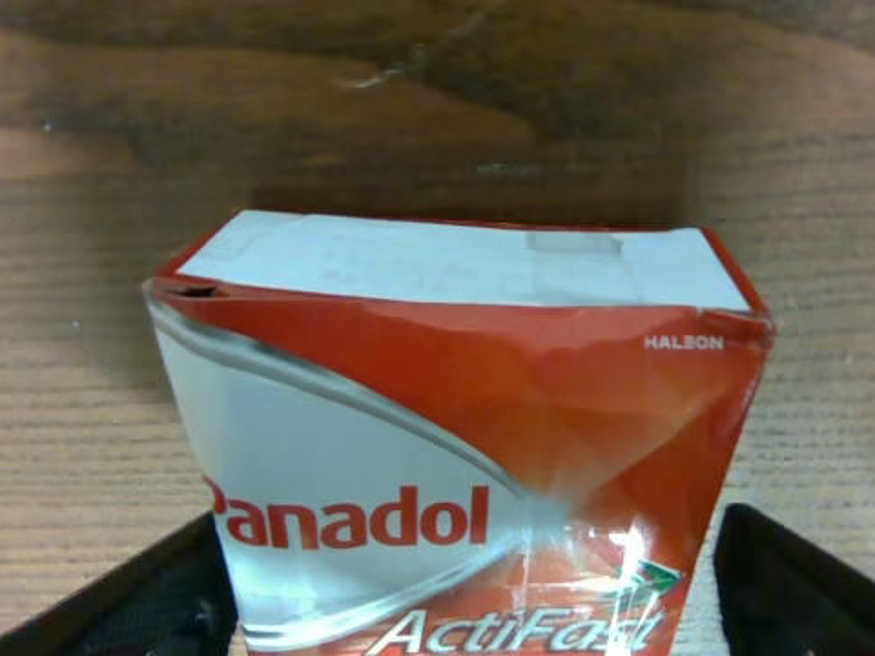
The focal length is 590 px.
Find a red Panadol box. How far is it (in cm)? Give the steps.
Pixel: (463, 420)
Endpoints: (188, 433), (739, 433)
Apparent span = 739 - 188 = 551 px
Physical span ~ 6.4 cm
Distance = focal length * physical span / apparent span = 590 * 6.4 / 551 = 6.9 cm
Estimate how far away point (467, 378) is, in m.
0.06
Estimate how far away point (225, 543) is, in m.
0.07
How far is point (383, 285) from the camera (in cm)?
6.5
